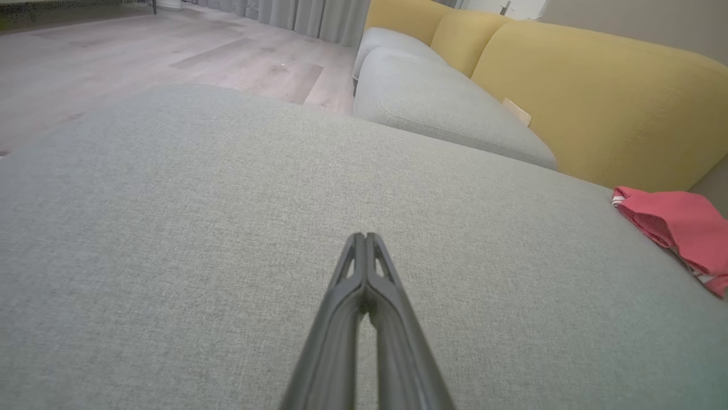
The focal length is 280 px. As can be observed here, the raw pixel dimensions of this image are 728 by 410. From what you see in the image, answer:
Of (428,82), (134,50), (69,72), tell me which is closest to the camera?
(428,82)

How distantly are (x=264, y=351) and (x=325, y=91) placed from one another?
182.6 centimetres

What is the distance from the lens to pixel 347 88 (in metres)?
1.93

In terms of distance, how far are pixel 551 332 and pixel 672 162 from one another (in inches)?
30.56

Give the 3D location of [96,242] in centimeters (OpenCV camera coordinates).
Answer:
(-17.8, 1.7, 17.8)

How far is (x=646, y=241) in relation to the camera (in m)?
0.38

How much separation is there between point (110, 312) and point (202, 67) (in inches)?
71.32

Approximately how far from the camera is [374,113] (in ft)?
2.35

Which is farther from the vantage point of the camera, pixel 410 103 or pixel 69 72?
pixel 69 72

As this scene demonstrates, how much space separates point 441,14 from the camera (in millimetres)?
2388

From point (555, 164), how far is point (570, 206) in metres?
0.48

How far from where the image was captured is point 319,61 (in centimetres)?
235.5

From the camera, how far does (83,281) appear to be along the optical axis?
159 mm

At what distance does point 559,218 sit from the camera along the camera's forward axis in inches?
13.71

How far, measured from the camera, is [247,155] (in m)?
0.29

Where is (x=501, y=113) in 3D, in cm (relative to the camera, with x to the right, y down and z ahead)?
(45.2, -33.9, 89.7)

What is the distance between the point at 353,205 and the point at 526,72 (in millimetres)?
1187

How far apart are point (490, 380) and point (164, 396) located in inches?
7.65

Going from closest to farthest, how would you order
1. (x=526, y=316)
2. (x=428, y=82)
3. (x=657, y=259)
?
(x=526, y=316) → (x=657, y=259) → (x=428, y=82)

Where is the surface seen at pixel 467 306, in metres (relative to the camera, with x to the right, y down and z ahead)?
(0.081, 0.070, 0.216)

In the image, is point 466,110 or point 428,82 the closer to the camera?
point 466,110

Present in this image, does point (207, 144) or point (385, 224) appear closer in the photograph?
point (385, 224)

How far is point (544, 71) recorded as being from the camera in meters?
0.97
